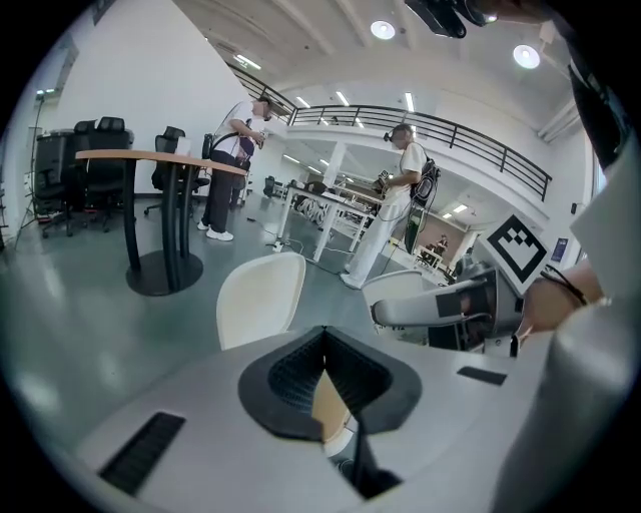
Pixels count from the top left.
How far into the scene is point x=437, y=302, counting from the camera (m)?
Roughly 0.11 meters
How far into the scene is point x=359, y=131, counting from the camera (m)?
Roughly 2.84 meters
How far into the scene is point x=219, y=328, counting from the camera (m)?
Roughly 0.16 meters
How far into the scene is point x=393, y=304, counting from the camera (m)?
Roughly 0.13 meters
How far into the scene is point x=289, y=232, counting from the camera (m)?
Roughly 2.37 meters
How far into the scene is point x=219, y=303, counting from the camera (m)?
Roughly 0.16 meters
